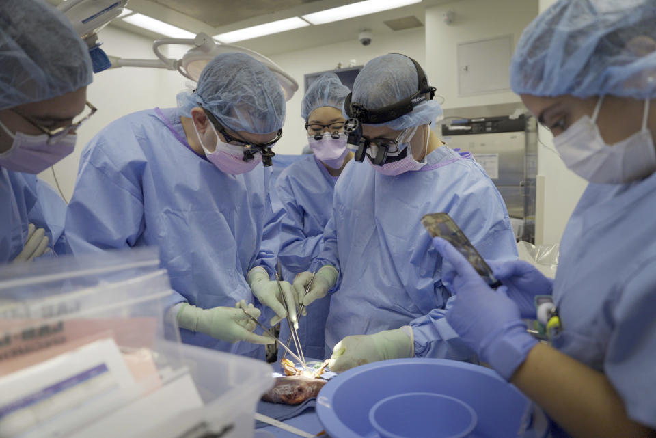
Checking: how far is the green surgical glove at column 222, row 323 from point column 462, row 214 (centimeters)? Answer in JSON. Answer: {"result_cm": 53.0}
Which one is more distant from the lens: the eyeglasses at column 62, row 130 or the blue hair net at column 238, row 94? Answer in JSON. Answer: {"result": "blue hair net"}
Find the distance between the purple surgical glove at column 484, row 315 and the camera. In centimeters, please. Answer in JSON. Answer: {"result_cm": 73.6}
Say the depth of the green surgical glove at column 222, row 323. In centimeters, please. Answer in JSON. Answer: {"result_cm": 103.1}
